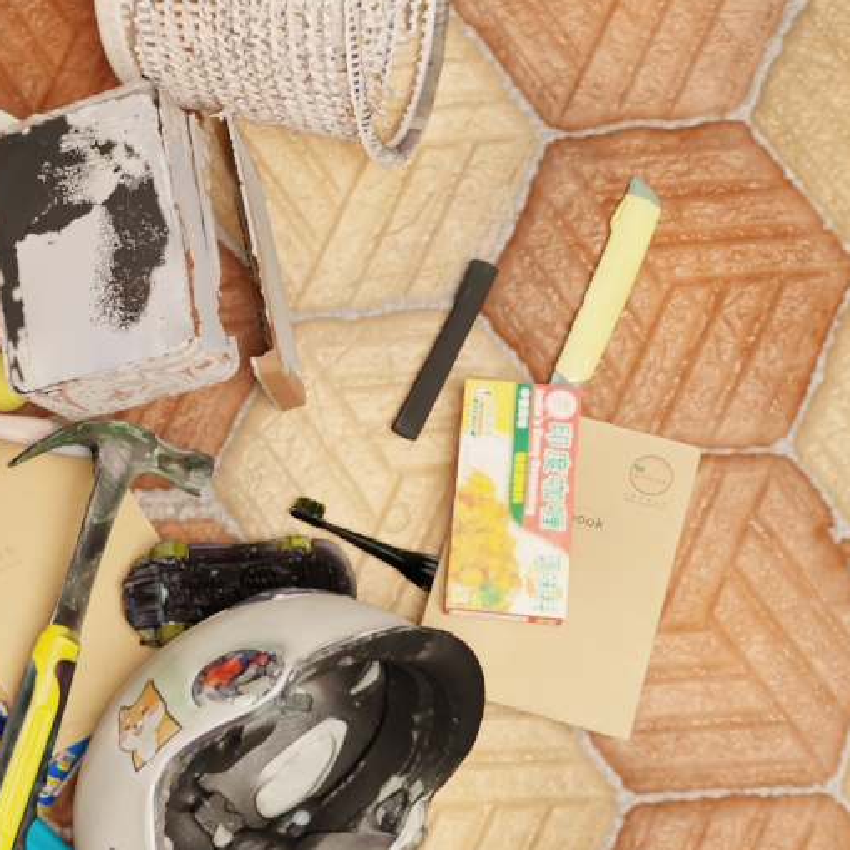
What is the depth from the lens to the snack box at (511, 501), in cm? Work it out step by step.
Opposite edges: (529, 384), (506, 618)
Physical span parallel to the image plane ≈ 15.3 cm
Span in the image = √((529 − 506)² + (618 − 384)²) = 235 px
Focal length ≈ 1530 px
Depth = focal length × physical span ÷ span in the image = 1530 × 15.3 ÷ 235 = 99.6 cm
